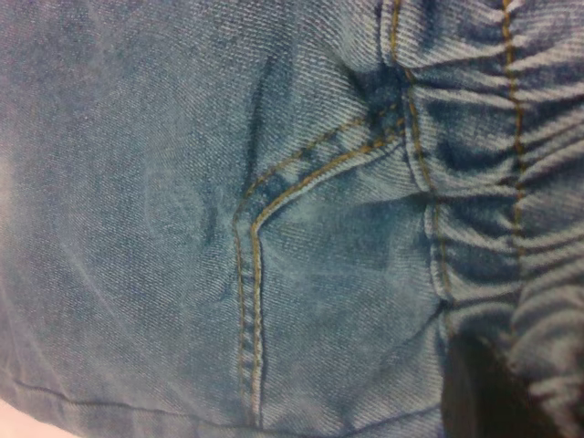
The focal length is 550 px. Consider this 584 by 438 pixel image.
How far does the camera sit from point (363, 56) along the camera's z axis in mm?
131

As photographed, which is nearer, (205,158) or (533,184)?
(533,184)

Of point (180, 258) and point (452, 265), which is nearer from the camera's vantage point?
point (452, 265)

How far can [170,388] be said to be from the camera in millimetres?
210

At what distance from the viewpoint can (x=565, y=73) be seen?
4.34 inches

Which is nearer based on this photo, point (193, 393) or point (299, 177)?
point (299, 177)

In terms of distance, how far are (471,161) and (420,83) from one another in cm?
2.1

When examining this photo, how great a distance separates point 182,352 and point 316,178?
0.095 m

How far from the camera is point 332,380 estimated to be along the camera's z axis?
16.1 cm

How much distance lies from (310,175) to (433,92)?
3.8cm

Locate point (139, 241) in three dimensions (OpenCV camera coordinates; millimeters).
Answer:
(-55, 7, 208)

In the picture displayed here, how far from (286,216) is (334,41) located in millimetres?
48

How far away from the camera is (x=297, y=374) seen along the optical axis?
0.170m

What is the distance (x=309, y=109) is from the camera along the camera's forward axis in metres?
0.140

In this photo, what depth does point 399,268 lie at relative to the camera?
13.9 centimetres

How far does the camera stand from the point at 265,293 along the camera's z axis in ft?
0.572

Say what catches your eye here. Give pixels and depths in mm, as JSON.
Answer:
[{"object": "tan-stitched pocket", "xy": [302, 209], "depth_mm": 152}, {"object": "gathered waistband", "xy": [511, 182], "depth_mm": 118}]

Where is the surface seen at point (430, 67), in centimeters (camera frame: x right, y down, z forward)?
(3.2, -3.5, 12.3)
